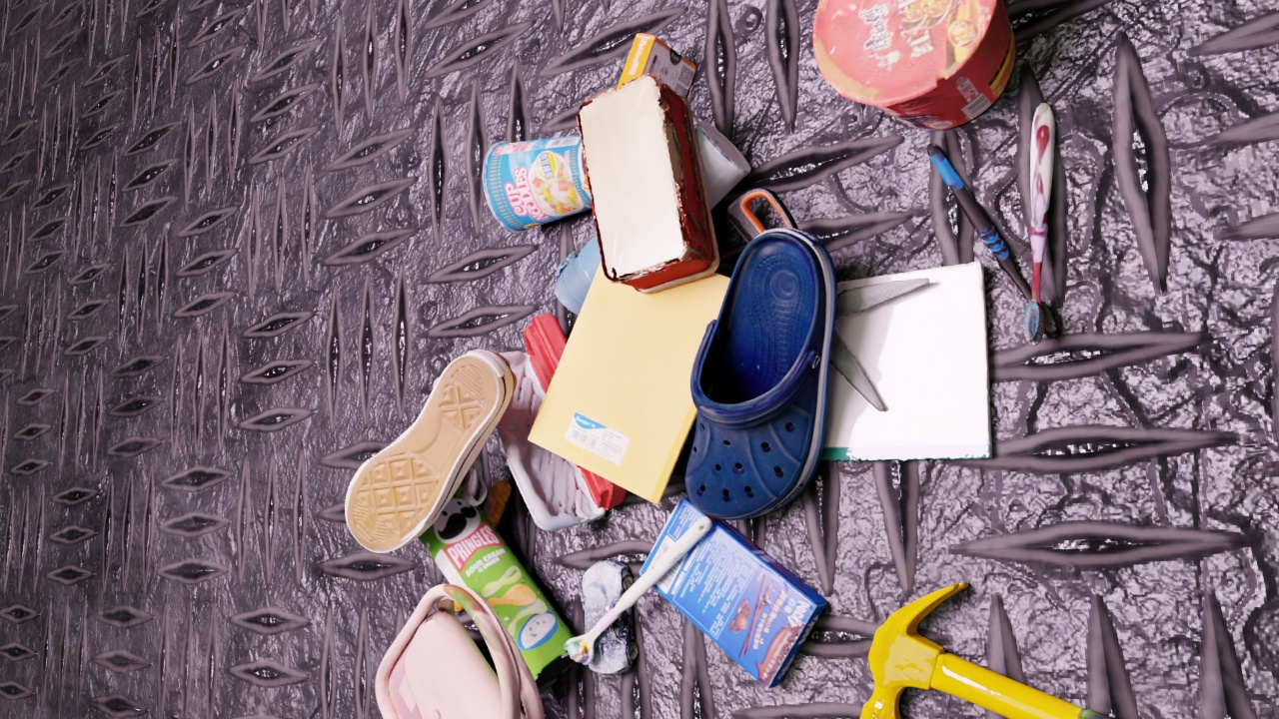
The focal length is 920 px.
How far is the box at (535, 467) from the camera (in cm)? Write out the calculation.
Edge pixels: (524, 329), (598, 519)
Actual size across the line of sight: about 19.7 cm
Size in pixels = sqrt((598 - 524)^2 + (519 - 329)^2) = 204 px
Distance = focal length * actual size / size in pixels = 920 * 19.7 / 204 = 88.8 cm
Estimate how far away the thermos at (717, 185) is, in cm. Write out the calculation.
Edge pixels: (563, 306), (729, 140)
Actual size across the line of sight: about 22.2 cm
Size in pixels = sqrt((729 - 563)^2 + (306 - 140)^2) = 235 px
Distance = focal length * actual size / size in pixels = 920 * 22.2 / 235 = 86.9 cm
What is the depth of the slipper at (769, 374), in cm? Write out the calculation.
Edge pixels: (773, 228), (749, 518)
Actual size across the line of sight: about 23.2 cm
Size in pixels = sqrt((773 - 749)^2 + (518 - 228)^2) = 291 px
Distance = focal length * actual size / size in pixels = 920 * 23.2 / 291 = 73.3 cm
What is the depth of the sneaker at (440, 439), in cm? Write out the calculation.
Edge pixels: (508, 364), (354, 539)
Actual size across the line of sight: about 22.2 cm
Size in pixels = sqrt((508 - 354)^2 + (539 - 364)^2) = 233 px
Distance = focal length * actual size / size in pixels = 920 * 22.2 / 233 = 87.7 cm
